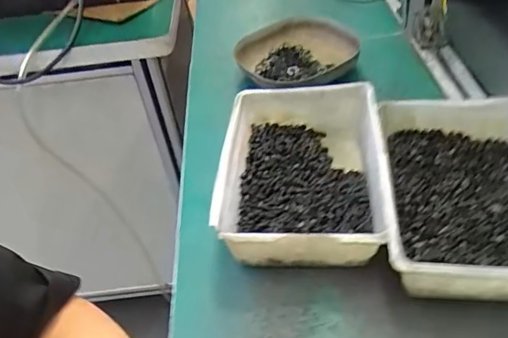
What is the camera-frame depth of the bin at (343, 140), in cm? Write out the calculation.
Edges: (302, 87), (302, 266)
Physical span across the view ≈ 16.4 cm
Span in pixels = 266 − 87 = 179 px
Focal length ≈ 470 px
Distance from the camera = focal length × physical span ÷ span in pixels = 470 × 16.4 ÷ 179 = 43.1 cm
